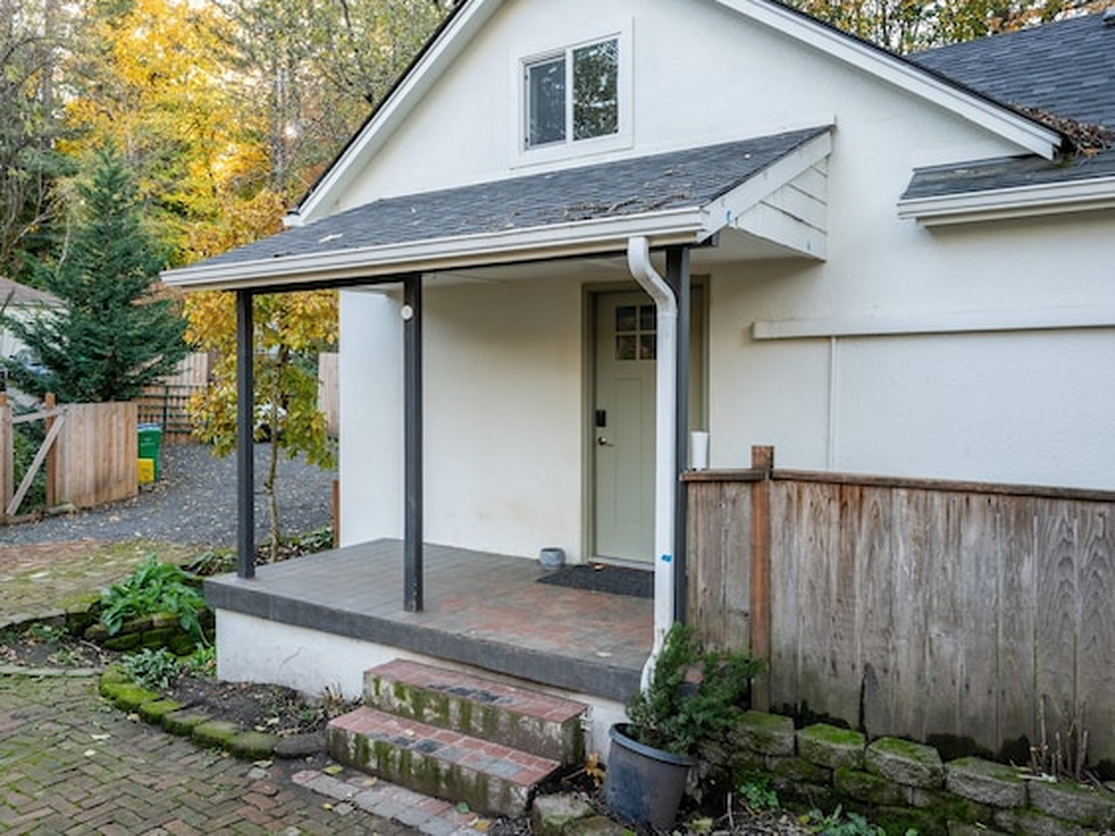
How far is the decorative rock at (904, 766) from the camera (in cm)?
345.7
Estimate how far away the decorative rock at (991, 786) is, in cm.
328.7
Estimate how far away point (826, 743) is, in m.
3.619
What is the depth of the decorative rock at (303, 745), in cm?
466.2
